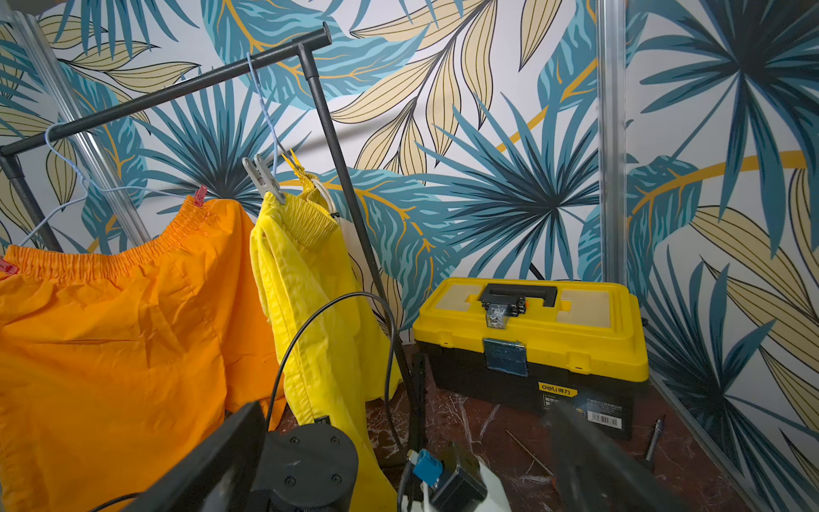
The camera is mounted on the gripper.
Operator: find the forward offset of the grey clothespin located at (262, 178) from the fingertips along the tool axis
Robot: 24.4 cm
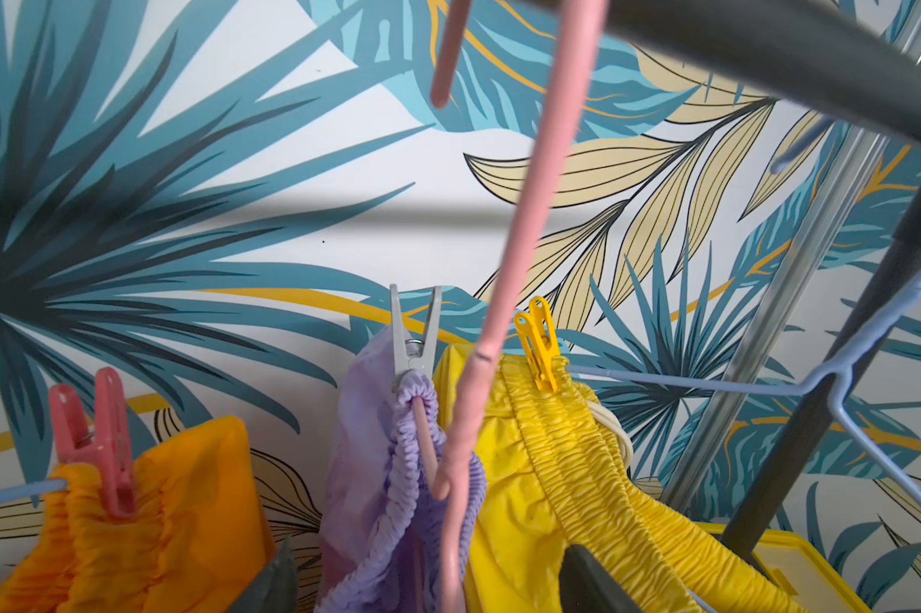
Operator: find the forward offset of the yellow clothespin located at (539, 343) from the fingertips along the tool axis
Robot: 15.7 cm
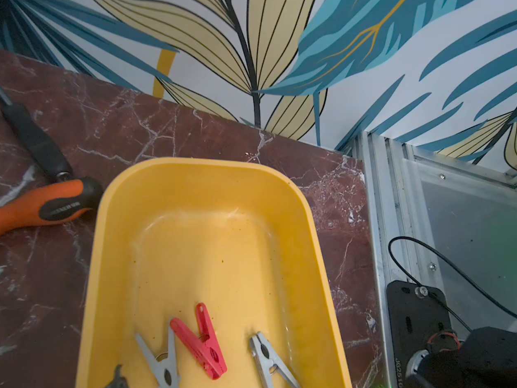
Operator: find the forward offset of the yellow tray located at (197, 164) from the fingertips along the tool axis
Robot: 16.9 cm
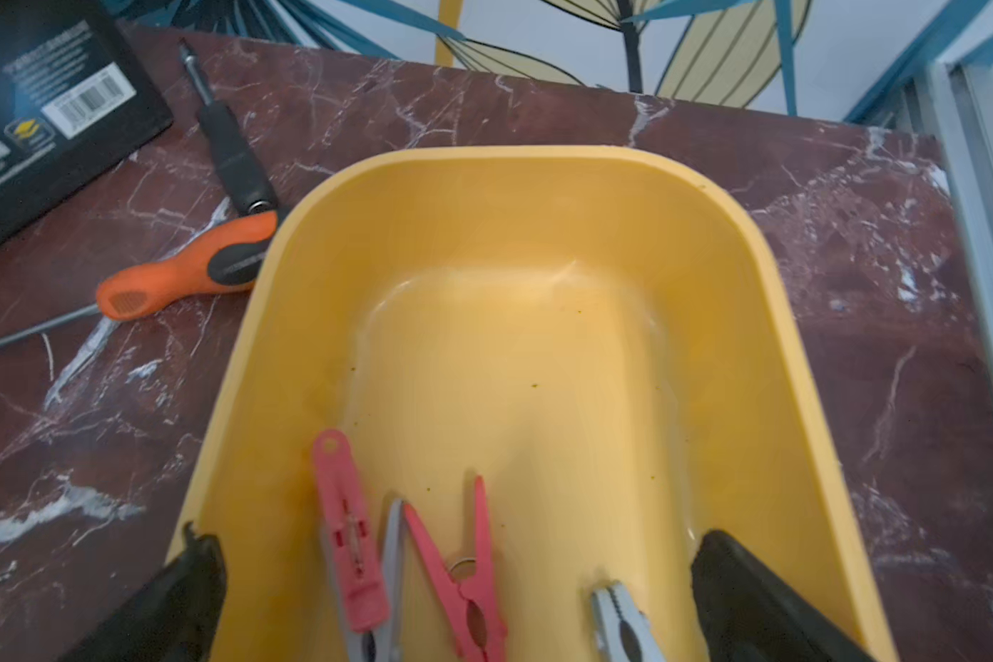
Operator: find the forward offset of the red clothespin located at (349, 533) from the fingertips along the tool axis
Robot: 4.7 cm
